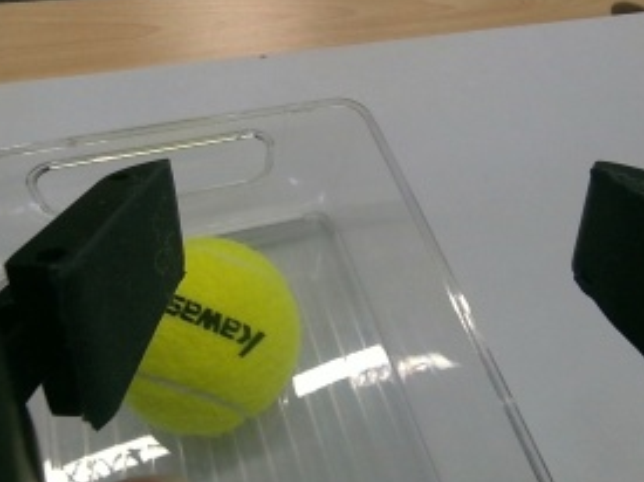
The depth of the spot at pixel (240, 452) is 196 millimetres.
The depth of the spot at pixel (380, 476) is 197 millimetres.
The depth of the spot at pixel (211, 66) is 304 millimetres.
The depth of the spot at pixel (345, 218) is 256 millimetres.
